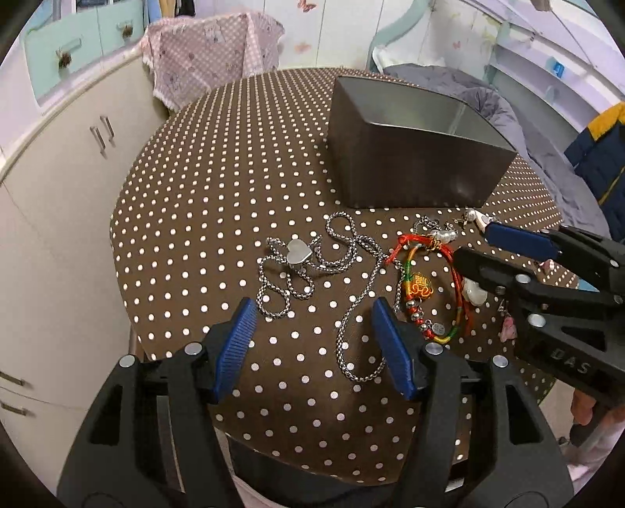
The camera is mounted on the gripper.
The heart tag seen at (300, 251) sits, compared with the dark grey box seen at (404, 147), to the left in the photo.
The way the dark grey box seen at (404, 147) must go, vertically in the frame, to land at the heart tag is down.
